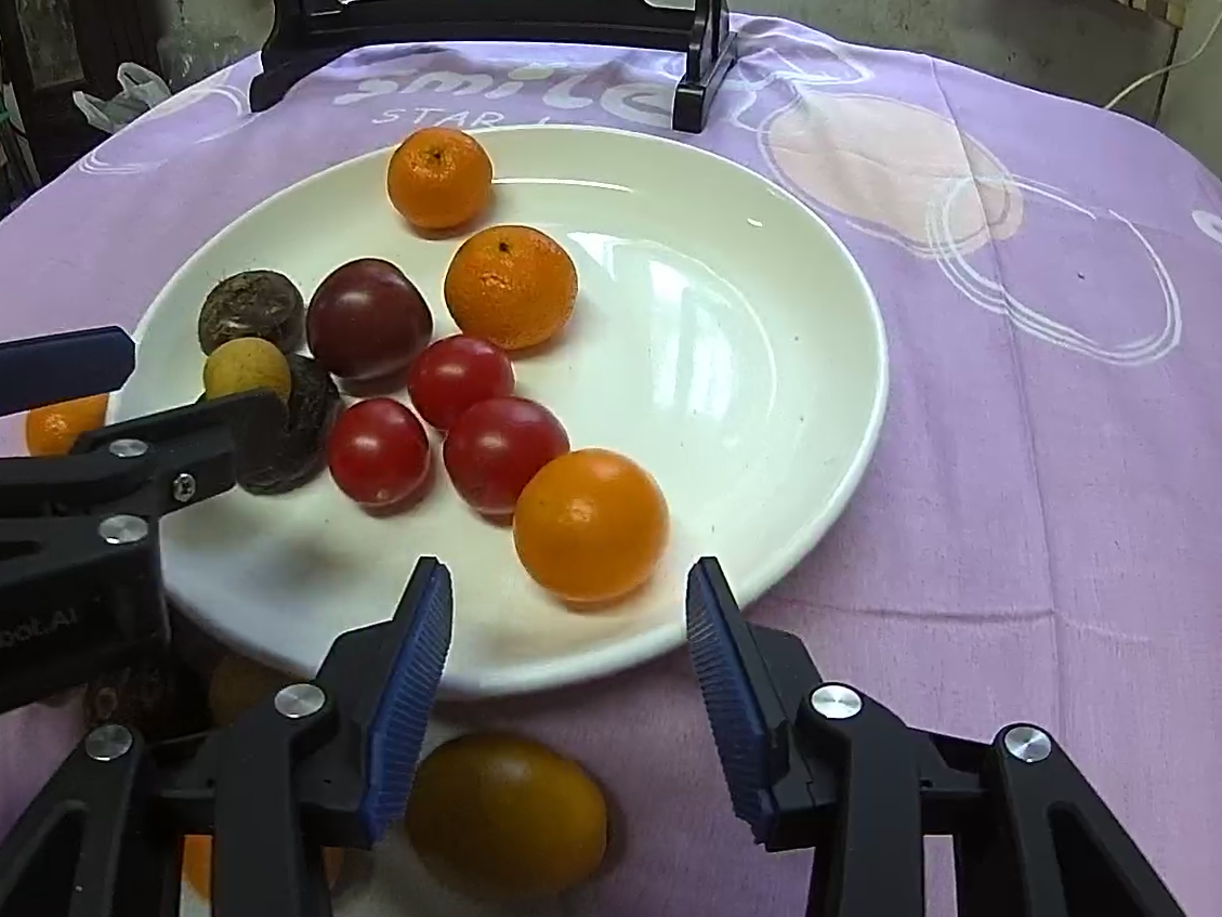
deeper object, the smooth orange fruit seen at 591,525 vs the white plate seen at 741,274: white plate
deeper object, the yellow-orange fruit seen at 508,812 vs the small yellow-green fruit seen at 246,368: small yellow-green fruit
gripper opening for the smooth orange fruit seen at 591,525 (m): 0.036
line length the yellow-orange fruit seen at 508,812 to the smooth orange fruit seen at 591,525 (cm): 6.3
